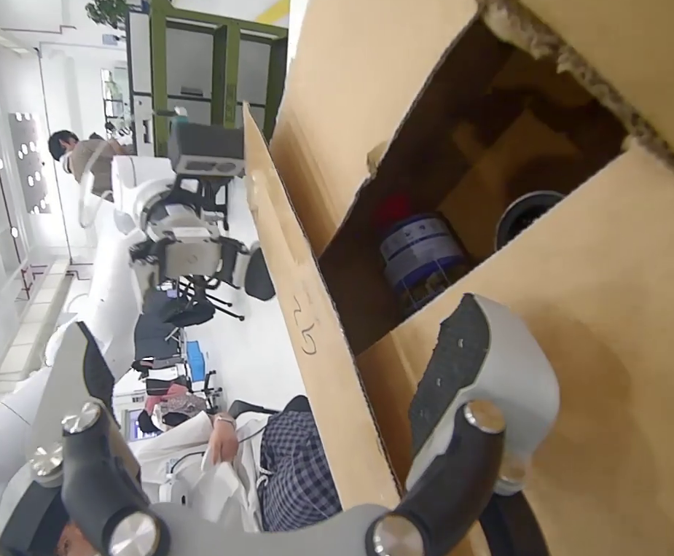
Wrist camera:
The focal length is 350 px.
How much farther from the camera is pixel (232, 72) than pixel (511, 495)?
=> Roughly 133.7 cm.
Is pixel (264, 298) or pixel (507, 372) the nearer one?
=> Pixel (507, 372).
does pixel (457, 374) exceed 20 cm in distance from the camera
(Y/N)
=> N.
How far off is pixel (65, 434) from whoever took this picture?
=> Roughly 6.7 cm.
